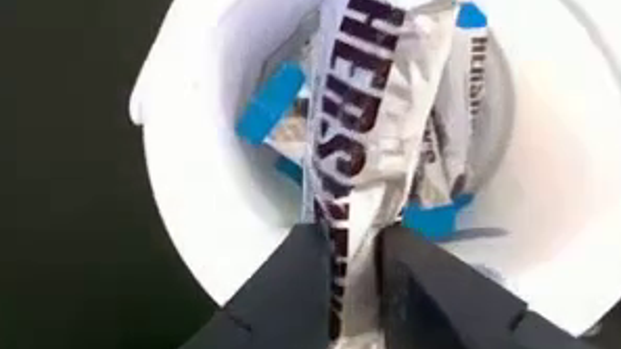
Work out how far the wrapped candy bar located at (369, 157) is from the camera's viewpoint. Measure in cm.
9.5 centimeters
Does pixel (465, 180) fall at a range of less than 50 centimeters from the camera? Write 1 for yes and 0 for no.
1
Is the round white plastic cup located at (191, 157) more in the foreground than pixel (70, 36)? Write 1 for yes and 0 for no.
1
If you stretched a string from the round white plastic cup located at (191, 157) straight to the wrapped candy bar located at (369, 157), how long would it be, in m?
0.114 meters
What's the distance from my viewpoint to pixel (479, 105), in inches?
11.1 inches
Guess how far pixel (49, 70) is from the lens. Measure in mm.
293 millimeters
